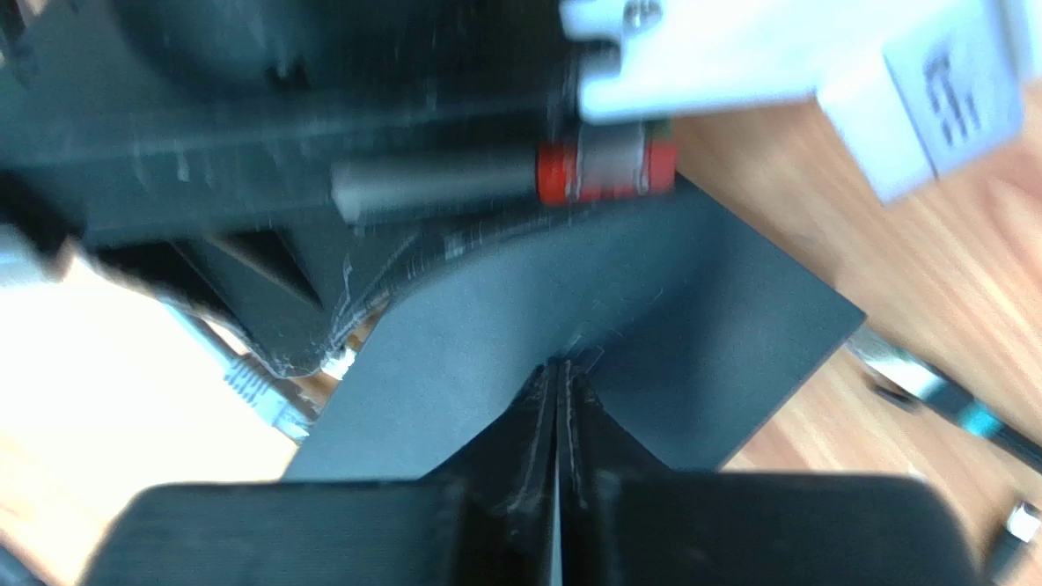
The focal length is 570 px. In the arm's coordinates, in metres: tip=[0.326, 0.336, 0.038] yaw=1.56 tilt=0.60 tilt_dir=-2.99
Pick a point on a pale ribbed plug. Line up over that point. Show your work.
Pale ribbed plug: pixel (257, 389)
Going straight down, the gripper lands at: (564, 347)
Offset right in the image ≈ -0.105 m
Offset up in the image ≈ -0.018 m
Image right, in the arm's axes = (cos(yaw), sin(yaw)) = (cos(1.56), sin(1.56)) = (0.011, 1.000)
Image up, in the arm's axes = (-sin(yaw), cos(yaw)) = (-1.000, 0.011)
Move = offset right × image right + offset up × image up = -0.105 × (0.011, 1.000) + (-0.018) × (-1.000, 0.011) = (0.017, -0.105) m
Goal = tip + move = (0.326, 0.336) + (0.017, -0.105) = (0.343, 0.231) m
Length of the move = √(0.017² + (-0.105)²) = 0.106 m
Already lined up (within 0.02 m)? 0.106 ≥ 0.02, so no
